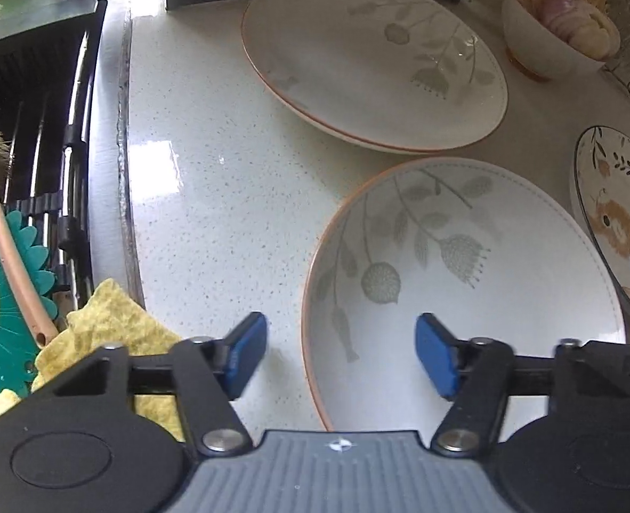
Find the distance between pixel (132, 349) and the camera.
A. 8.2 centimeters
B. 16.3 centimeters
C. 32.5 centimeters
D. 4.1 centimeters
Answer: B
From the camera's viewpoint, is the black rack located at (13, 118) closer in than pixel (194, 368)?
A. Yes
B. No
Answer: B
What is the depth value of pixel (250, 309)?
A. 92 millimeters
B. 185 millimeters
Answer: B
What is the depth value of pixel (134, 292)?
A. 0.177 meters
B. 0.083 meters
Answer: A
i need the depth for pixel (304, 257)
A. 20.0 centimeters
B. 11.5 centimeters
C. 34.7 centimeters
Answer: A
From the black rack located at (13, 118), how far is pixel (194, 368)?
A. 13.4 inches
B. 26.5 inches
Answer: A
